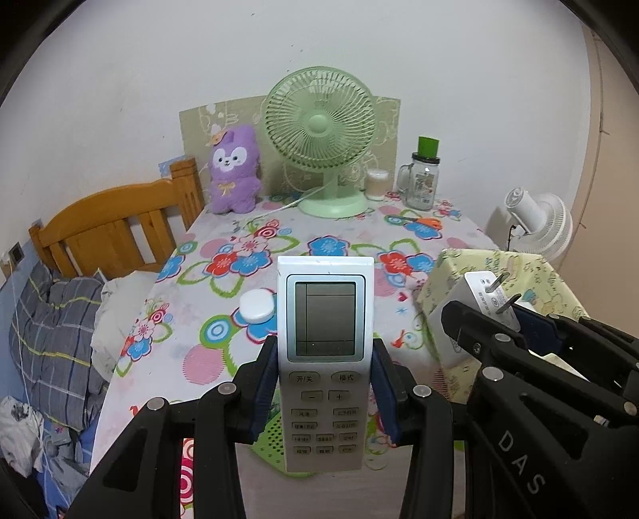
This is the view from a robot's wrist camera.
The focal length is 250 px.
If I'm looking through this camera, how far away is the surface at (386, 228)? [centimetres] No need to be exact. Tell me briefly.
About 49 cm from the camera.
Quick one: depth of the surface at (222, 330)? [centimetres] No need to be exact. Tell me briefly.
Close to 29 cm.
how far is the surface at (346, 415) from the surface at (386, 228) in real life
[centimetres] No need to be exact. Answer in a sentence.
I'd say 44 cm.
